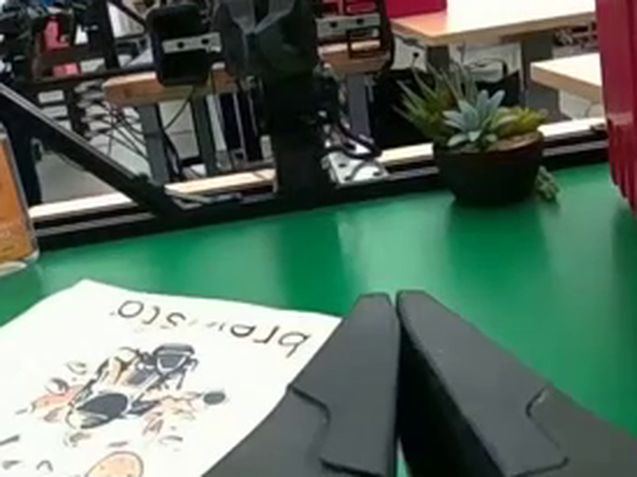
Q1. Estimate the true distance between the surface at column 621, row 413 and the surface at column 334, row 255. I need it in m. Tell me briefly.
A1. Just about 0.304 m.

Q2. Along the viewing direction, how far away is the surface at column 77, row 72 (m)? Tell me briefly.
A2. 2.195 m, roughly.

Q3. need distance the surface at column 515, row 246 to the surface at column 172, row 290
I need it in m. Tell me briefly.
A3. 0.286 m

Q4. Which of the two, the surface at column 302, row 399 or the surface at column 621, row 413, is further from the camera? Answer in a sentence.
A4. The surface at column 621, row 413 is farther.

